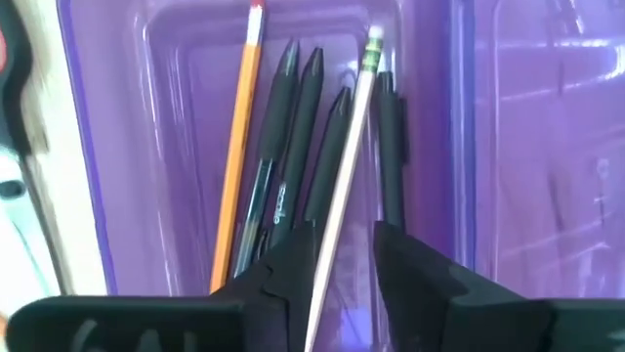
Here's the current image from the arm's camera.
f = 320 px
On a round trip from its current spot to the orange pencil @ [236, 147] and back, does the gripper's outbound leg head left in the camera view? yes
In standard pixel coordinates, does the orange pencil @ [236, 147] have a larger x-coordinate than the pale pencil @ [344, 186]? no
